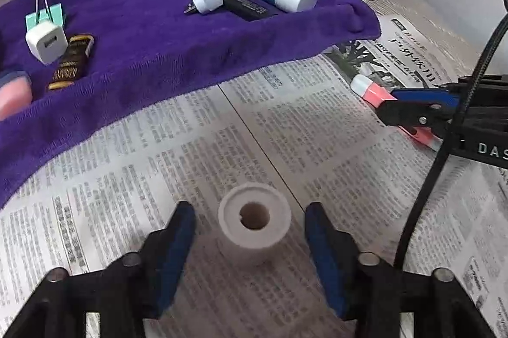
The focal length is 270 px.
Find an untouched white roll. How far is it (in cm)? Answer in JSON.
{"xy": [254, 216], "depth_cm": 10.7}
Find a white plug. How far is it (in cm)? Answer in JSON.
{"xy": [47, 42], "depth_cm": 15.3}
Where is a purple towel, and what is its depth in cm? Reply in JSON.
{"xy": [153, 53], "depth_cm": 13.3}
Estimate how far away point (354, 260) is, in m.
0.077
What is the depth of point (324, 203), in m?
0.138
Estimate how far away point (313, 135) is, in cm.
16.4
